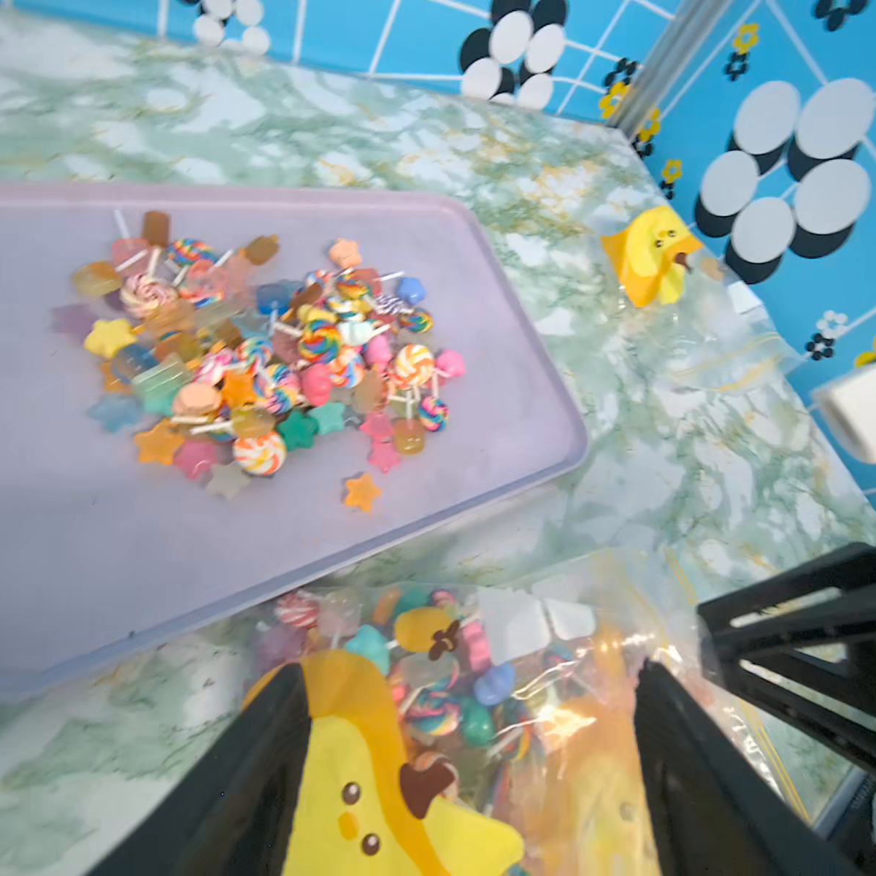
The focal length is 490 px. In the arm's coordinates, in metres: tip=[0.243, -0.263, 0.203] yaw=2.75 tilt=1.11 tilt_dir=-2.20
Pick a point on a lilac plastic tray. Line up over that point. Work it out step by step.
Lilac plastic tray: at (82, 555)
Going straight down, the gripper lands at: (293, 733)
Gap right in the picture ≈ -0.112 m
Gap up in the picture ≈ 0.066 m
Picture right, in the arm's axes = (cos(yaw), sin(yaw)) = (cos(2.75), sin(2.75)) = (-0.924, 0.382)
Picture up, in the arm's axes = (-sin(yaw), cos(yaw)) = (-0.382, -0.924)
Move = gap right × picture right + gap up × picture up = -0.112 × (-0.924, 0.382) + 0.066 × (-0.382, -0.924) = (0.078, -0.104) m
Goal = tip + move = (0.243, -0.263) + (0.078, -0.104) = (0.321, -0.367) m
Length of the move = √(0.078² + (-0.104)²) = 0.130 m
Lined up before the move (within 0.02 m)? 0.130 ≥ 0.02, so no
